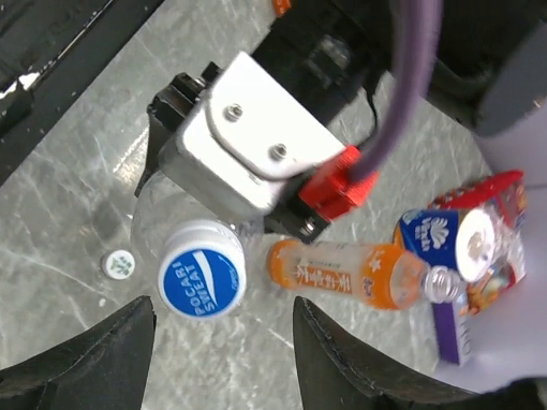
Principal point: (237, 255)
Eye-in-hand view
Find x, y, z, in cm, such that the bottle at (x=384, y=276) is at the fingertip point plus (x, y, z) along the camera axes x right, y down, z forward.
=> (13.8, 0.1, 22.9)
